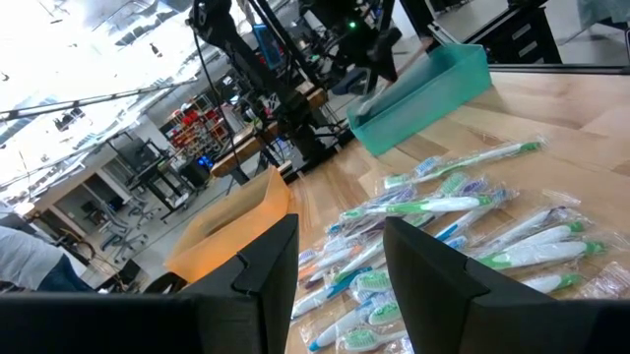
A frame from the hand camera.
> What lateral offset do the fingertips have to make up to be aligned with the toothbrush at pixel (558, 232)? Give it in centimeters. Reply in plain English.
Roughly 17.8 cm right.
> Along the approach axis only, how far from the fingertips to the toothbrush at pixel (558, 232)? Give it in centimeters. Reply in plain English.
Something like 12.2 cm.
